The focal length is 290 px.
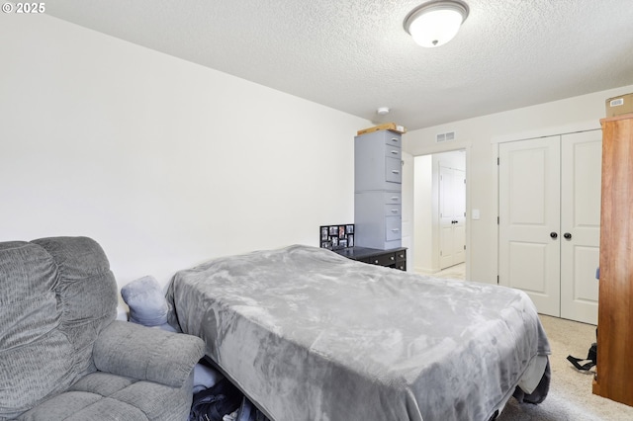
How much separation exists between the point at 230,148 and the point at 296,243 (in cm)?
117

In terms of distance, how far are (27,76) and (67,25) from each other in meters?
0.43

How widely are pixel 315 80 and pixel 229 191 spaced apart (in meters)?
1.30

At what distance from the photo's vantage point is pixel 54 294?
137 centimetres

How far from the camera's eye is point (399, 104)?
10.9 ft

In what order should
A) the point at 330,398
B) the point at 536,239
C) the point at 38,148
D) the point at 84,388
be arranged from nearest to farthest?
the point at 330,398
the point at 84,388
the point at 38,148
the point at 536,239

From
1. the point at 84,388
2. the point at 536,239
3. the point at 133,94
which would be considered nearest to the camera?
the point at 84,388

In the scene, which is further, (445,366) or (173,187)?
(173,187)

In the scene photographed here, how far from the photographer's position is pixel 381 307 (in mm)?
1533

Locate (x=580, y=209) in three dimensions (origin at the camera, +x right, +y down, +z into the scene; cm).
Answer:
(287, -2, 314)

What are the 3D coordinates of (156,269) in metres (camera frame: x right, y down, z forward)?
(-1.21, 0.45, 2.19)

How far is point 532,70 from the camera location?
8.18 ft

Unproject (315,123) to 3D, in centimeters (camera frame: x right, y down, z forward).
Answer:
(-2, -100, 330)

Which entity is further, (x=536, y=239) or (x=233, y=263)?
(x=536, y=239)

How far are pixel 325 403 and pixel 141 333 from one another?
1.04 metres

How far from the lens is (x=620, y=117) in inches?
72.4

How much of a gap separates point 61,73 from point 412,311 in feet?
8.37

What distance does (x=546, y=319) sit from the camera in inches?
129

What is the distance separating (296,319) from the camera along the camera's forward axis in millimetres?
1388

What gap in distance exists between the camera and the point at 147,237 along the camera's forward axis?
2148mm

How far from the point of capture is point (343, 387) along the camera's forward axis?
969mm

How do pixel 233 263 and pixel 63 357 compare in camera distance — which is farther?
pixel 233 263

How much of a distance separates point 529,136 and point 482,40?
1970mm
